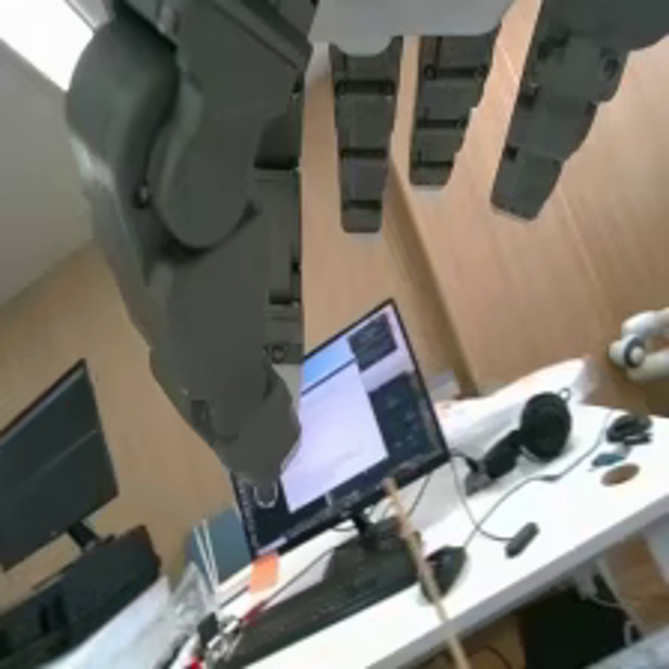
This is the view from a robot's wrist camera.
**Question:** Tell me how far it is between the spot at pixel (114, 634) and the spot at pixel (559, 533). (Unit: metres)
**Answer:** Roughly 1.092 m

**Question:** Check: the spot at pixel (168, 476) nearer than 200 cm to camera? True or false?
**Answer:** False

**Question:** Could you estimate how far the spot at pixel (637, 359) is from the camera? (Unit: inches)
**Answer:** Roughly 85.0 in

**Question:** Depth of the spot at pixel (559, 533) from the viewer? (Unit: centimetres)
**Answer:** Roughly 63.2 cm

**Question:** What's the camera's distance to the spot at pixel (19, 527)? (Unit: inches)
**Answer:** Roughly 50.4 in

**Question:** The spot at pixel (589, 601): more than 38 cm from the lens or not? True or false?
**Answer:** True

